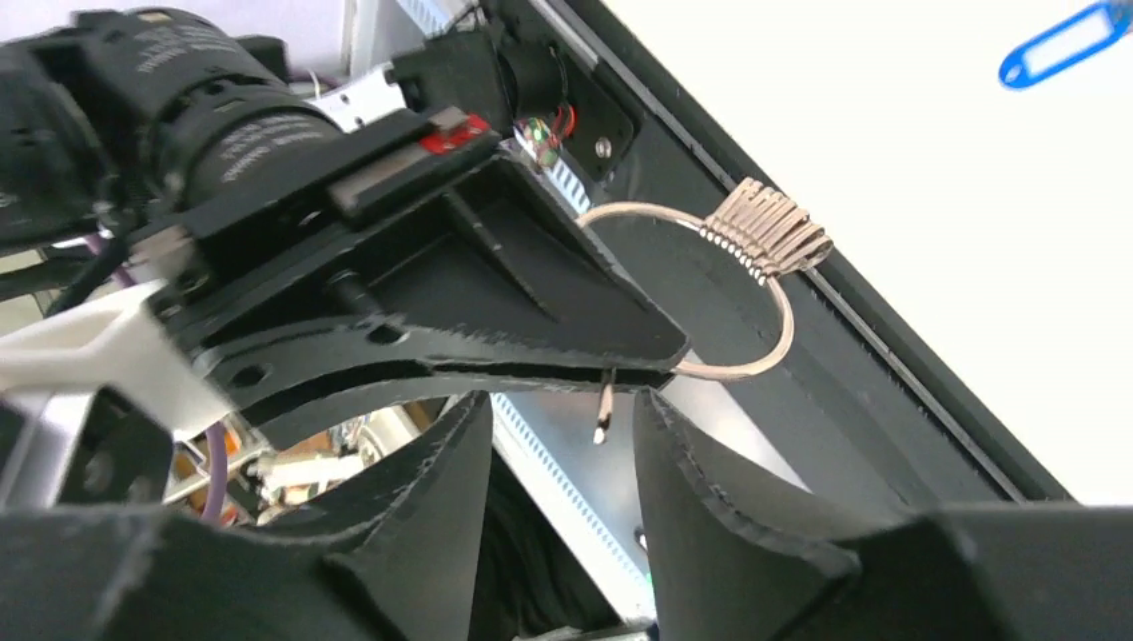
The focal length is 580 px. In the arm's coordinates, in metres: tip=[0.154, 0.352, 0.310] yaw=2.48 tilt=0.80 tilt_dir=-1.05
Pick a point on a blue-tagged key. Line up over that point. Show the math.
Blue-tagged key: pixel (1080, 36)
Going straight down, the gripper lands at: (605, 364)
Error right in the picture ≈ 0.048 m
Error up in the picture ≈ 0.059 m
Picture right, in the arm's axes = (cos(yaw), sin(yaw)) = (cos(2.48), sin(2.48)) = (-0.789, 0.614)
Picture up, in the arm's axes = (-sin(yaw), cos(yaw)) = (-0.614, -0.789)
Move = error right × picture right + error up × picture up = 0.048 × (-0.789, 0.614) + 0.059 × (-0.614, -0.789) = (-0.074, -0.017) m
Goal = tip + move = (0.154, 0.352) + (-0.074, -0.017) = (0.080, 0.335) m
Length of the move = √((-0.074)² + (-0.017)²) = 0.076 m
Already lined up (within 0.02 m)? 0.076 ≥ 0.02, so no
